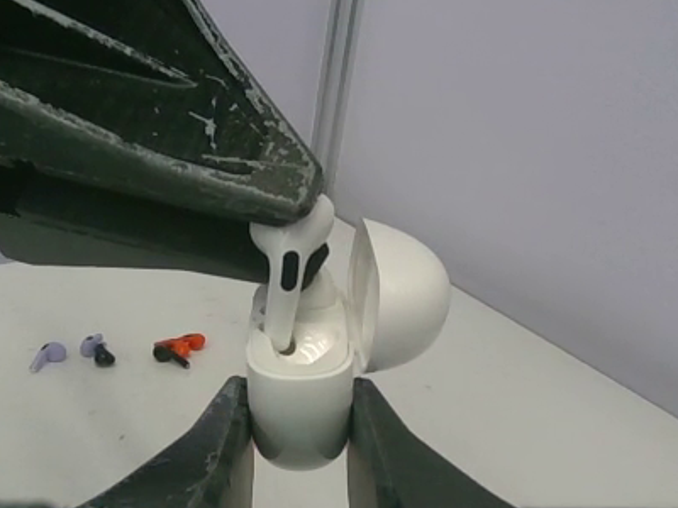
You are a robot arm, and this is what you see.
> Need to know the nearer one: the spot at (650, 341) or the spot at (207, 4). Reply in plain English.
The spot at (650, 341) is nearer the lens.
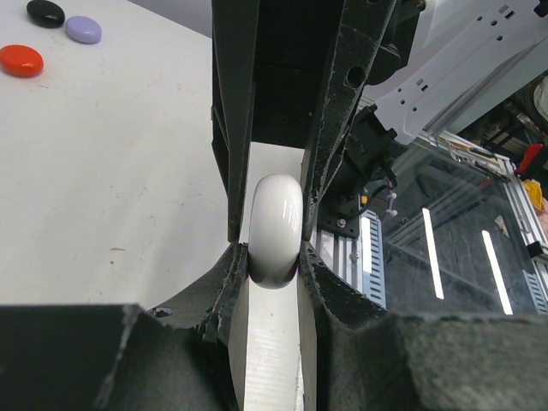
> Need to know the nearer one: the spot at (45, 105) or the spot at (437, 178). Reply in plain English.
The spot at (45, 105) is nearer the lens.
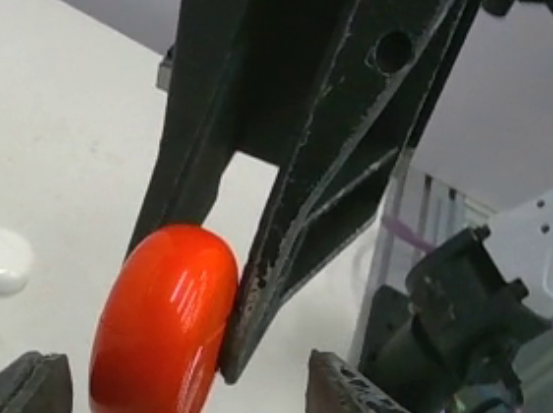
> Need to know the nearer one: the spot at (439, 189) or the spot at (158, 168). Reply in plain English.
The spot at (158, 168) is nearer the lens.
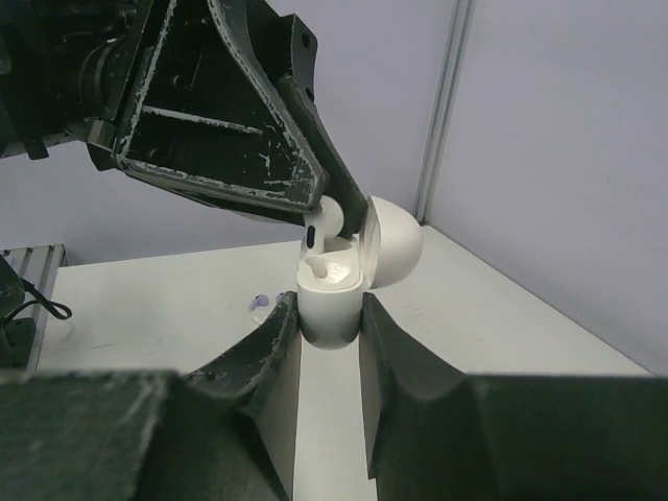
> Need to know the nearer one: the spot at (141, 29) or the spot at (412, 223). Reply in plain English.
The spot at (412, 223) is nearer the lens.
